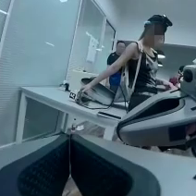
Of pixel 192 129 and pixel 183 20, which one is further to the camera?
pixel 183 20

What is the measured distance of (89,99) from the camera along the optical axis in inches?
47.32

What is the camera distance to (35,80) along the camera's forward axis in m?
1.484

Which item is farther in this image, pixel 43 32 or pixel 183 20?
pixel 183 20

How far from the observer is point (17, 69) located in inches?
47.62

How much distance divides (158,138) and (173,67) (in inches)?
182.01

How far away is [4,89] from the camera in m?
1.142

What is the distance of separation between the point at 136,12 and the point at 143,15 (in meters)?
0.228

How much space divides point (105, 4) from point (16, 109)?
2738mm

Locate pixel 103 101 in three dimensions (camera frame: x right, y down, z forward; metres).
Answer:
(0.054, 0.030, 1.276)

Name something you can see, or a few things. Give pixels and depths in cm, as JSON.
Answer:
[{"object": "desk", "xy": [60, 101], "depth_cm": 112.6}]

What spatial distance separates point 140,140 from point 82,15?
2275mm

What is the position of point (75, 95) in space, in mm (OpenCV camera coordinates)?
(-183, -17, 1136)

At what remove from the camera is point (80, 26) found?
6.600 ft

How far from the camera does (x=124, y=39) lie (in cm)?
375.4

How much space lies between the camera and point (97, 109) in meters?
1.113

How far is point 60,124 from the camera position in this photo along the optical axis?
7.234 ft

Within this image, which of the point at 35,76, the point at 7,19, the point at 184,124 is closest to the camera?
the point at 184,124
